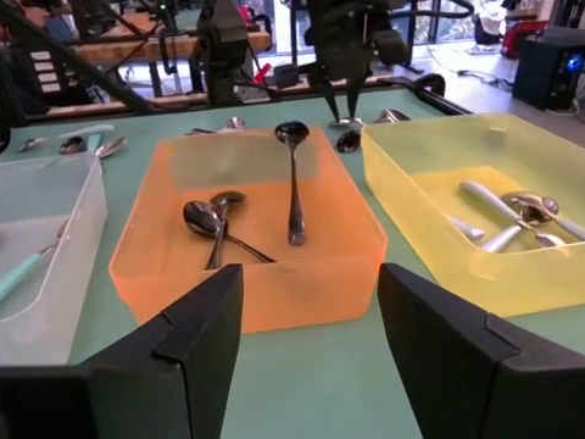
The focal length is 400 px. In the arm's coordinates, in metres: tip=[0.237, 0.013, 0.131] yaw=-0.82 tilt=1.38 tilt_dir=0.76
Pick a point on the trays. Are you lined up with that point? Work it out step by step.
Trays: pixel (310, 274)
Where the gripper would land if it went straight down: below the picture
Gap right in the picture ≈ 0.002 m
Gap up in the picture ≈ 0.124 m
Picture right, in the arm's axes = (cos(yaw), sin(yaw)) = (cos(-0.82), sin(-0.82)) = (0.682, -0.731)
Picture up, in the arm's axes = (-sin(yaw), cos(yaw)) = (0.731, 0.682)
Move = gap right × picture right + gap up × picture up = 0.002 × (0.682, -0.731) + 0.124 × (0.731, 0.682) = (0.092, 0.083) m
Goal = tip + move = (0.237, 0.013) + (0.092, 0.083) = (0.329, 0.096) m
Length of the move = √(0.092² + 0.083²) = 0.124 m
Lined up (within 0.02 m)? 0.124 ≥ 0.02, so no
